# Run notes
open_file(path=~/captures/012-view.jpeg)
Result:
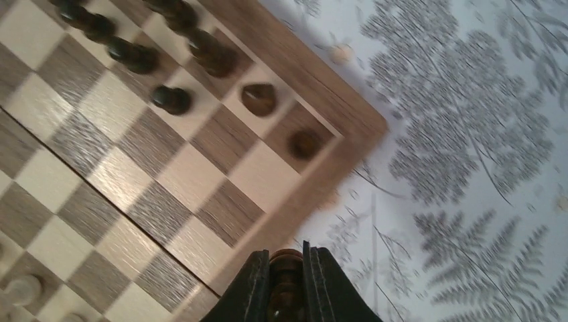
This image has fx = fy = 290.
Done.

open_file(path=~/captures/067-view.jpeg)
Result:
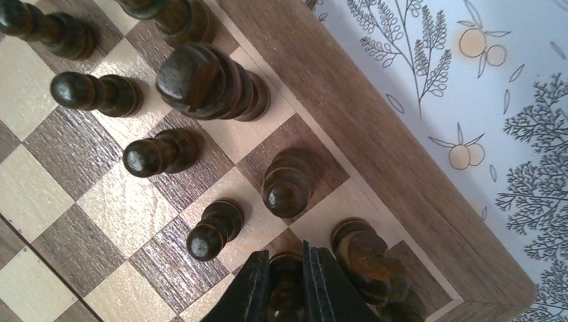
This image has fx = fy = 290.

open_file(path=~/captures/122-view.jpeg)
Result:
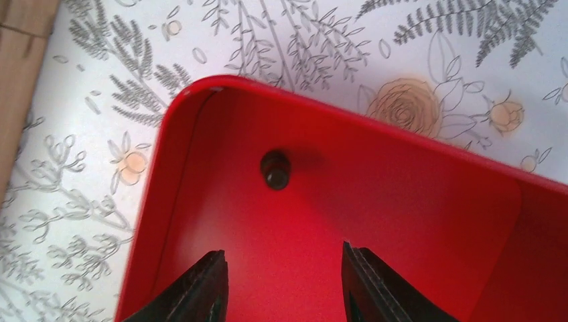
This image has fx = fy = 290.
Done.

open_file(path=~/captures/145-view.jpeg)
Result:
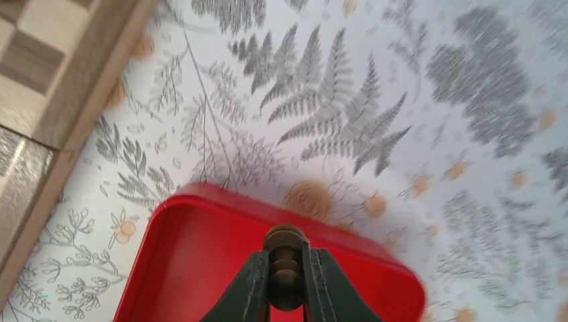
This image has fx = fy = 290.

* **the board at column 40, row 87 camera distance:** 17.7 centimeters
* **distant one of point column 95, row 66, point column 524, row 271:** Point column 524, row 271
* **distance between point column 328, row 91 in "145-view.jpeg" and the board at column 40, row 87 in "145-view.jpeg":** 19.3 centimeters
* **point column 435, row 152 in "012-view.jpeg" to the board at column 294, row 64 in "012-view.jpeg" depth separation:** 2.7 centimeters
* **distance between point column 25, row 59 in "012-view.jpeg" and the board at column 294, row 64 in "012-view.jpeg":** 15.5 centimeters
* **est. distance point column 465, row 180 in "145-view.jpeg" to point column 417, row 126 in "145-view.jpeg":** 6.6 centimeters
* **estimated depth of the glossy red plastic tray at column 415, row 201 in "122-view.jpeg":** 15.6 centimeters
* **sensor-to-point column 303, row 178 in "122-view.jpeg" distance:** 15.0 centimeters
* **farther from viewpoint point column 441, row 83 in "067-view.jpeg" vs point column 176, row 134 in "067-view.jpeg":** Point column 441, row 83 in "067-view.jpeg"
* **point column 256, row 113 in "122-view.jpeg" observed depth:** 14.1 centimeters
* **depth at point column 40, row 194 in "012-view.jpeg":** 17.0 centimeters
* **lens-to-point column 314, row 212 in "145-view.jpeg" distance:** 23.3 centimeters
